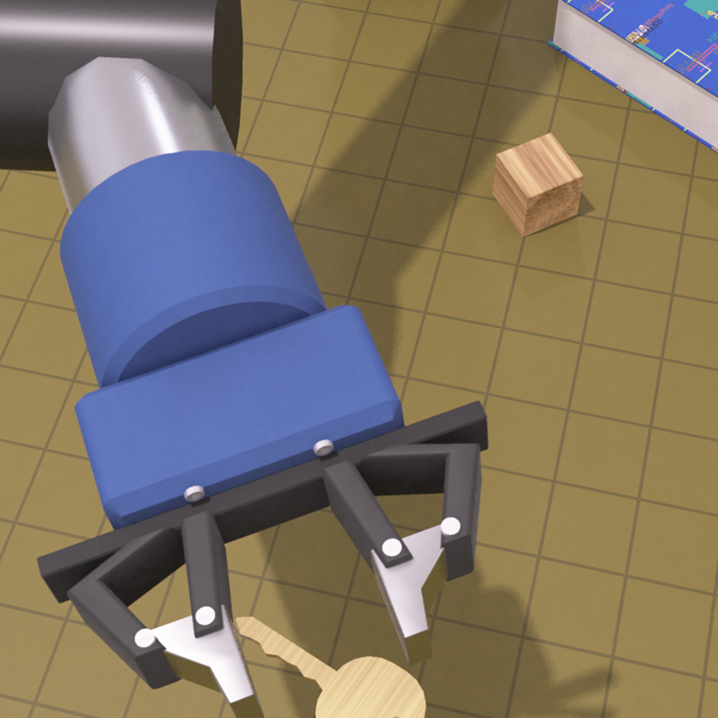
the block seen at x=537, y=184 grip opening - 3.9 cm
